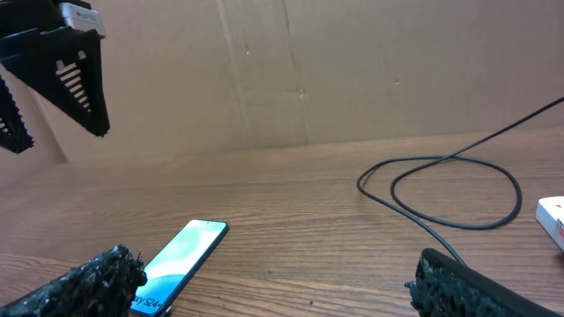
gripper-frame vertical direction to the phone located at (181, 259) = down
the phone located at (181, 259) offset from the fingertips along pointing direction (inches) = 8
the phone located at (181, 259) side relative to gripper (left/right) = left
